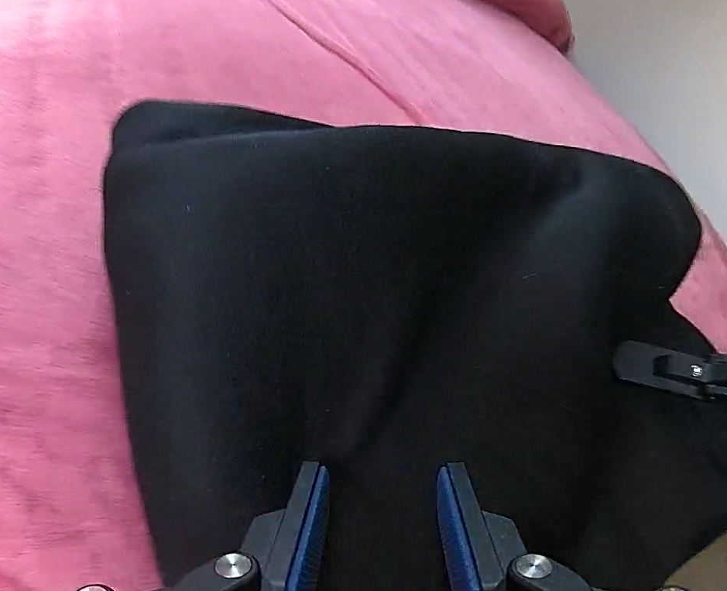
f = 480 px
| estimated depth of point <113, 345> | 16.9 centimeters. |
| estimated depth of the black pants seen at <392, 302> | 18.4 centimeters. |
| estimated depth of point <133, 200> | 18.4 centimeters. |
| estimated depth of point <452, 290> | 19.5 centimeters. |
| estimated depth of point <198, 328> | 16.0 centimeters. |
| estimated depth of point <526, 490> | 16.4 centimeters. |
